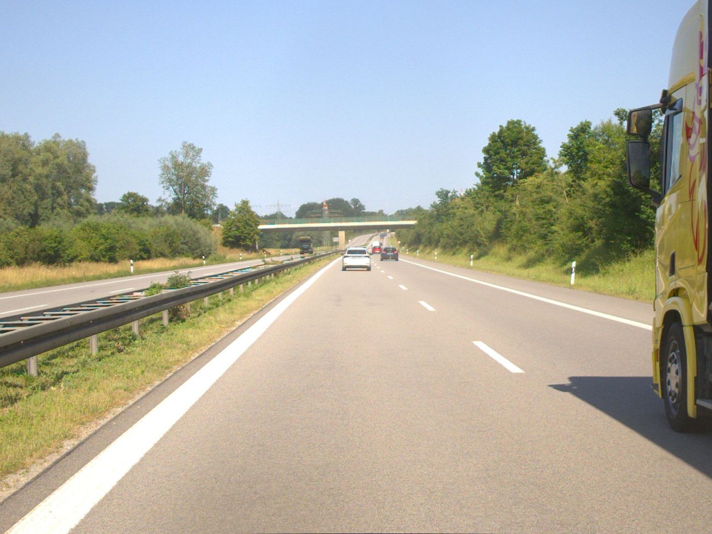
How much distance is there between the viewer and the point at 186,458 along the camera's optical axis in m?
10.8

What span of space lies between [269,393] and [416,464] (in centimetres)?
503

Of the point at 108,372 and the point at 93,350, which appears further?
the point at 93,350

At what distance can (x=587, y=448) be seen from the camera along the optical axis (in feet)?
37.5

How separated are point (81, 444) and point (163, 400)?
3.12 metres

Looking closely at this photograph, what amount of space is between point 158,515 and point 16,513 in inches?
30.9

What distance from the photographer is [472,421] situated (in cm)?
1315

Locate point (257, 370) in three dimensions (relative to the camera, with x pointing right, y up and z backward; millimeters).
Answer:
(-1165, -1227, -18130)

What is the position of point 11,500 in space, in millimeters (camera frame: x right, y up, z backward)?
(-2041, -1376, -9050)

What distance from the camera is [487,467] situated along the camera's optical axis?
10.4 m

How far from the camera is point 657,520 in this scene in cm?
845

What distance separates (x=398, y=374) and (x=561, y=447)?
20.6ft

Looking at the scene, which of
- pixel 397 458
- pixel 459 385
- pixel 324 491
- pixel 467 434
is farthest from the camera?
pixel 459 385

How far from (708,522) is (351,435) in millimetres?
4276

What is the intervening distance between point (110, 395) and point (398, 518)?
6604 millimetres

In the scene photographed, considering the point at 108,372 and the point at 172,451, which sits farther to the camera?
the point at 108,372

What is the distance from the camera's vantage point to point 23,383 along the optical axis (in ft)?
52.1

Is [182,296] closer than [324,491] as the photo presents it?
No

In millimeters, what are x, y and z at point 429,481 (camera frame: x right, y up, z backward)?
(469, -1368, -9794)

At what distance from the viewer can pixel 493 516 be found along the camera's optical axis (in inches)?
337

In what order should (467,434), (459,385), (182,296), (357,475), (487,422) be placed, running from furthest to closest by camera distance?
(182,296) > (459,385) > (487,422) > (467,434) > (357,475)

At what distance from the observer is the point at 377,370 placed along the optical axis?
18.4m

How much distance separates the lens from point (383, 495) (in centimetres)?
924
